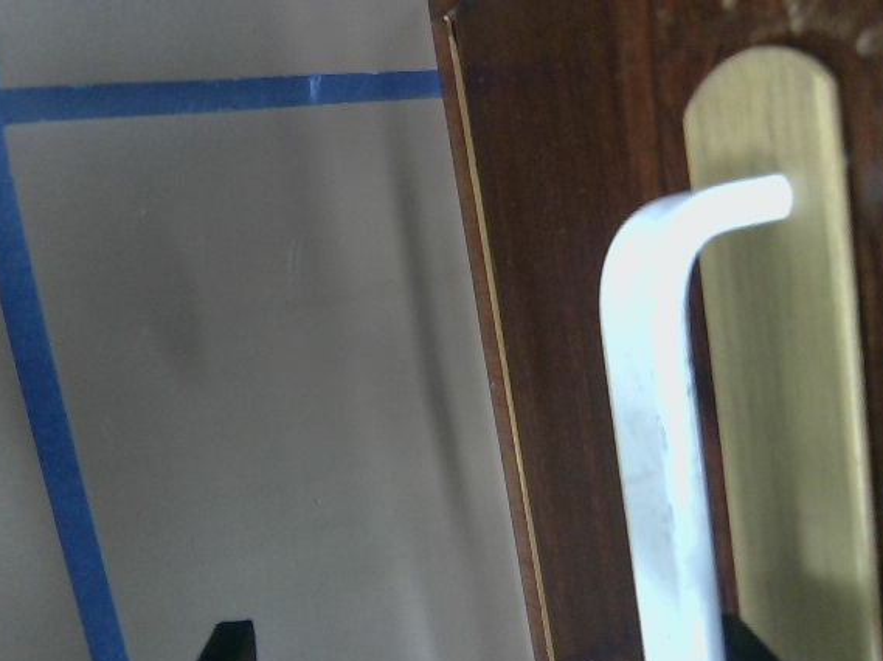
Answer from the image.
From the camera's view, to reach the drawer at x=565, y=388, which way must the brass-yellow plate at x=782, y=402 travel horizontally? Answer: left
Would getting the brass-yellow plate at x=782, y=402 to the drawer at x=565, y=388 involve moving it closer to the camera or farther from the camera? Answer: farther
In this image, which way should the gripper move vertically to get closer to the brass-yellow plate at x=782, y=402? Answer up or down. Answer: up
